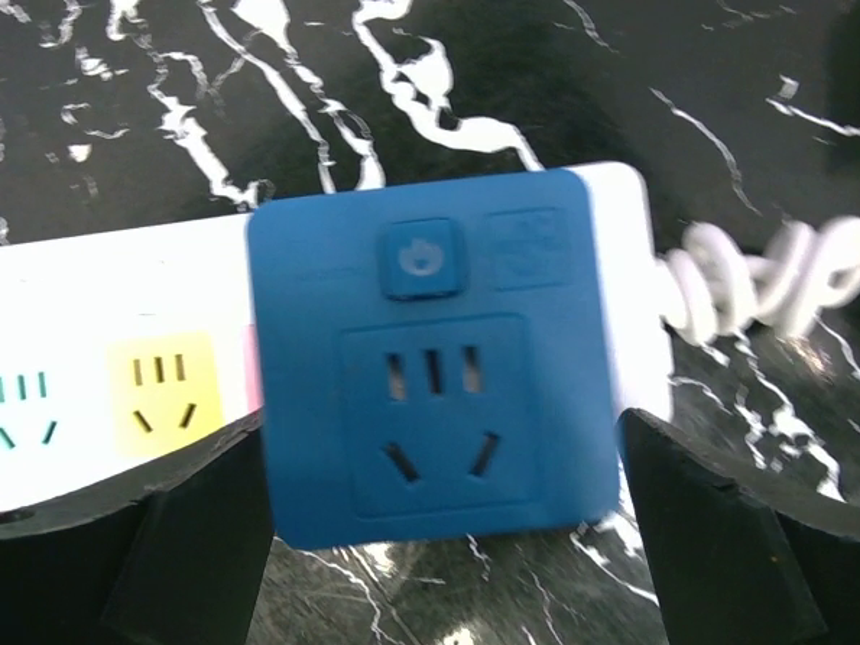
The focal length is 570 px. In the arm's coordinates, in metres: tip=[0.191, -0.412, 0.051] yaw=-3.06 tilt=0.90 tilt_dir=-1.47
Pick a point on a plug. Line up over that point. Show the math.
Plug: pixel (435, 355)
Spot straight below the gripper: (457, 425)
Gap right in the image ≈ -0.003 m
Gap up in the image ≈ 0.017 m
Image right, in the arm's axes = (cos(yaw), sin(yaw)) = (cos(-3.06), sin(-3.06)) = (-0.997, -0.082)
Image up, in the arm's axes = (-sin(yaw), cos(yaw)) = (0.082, -0.997)
Move = gap right × image right + gap up × image up = -0.003 × (-0.997, -0.082) + 0.017 × (0.082, -0.997) = (0.004, -0.017) m
New position = tip + move = (0.191, -0.412) + (0.004, -0.017) = (0.195, -0.429) m
Length of the move = √(0.004² + (-0.017)²) = 0.017 m
Lined up already (within 0.02 m)? 0.017 < 0.02, so yes
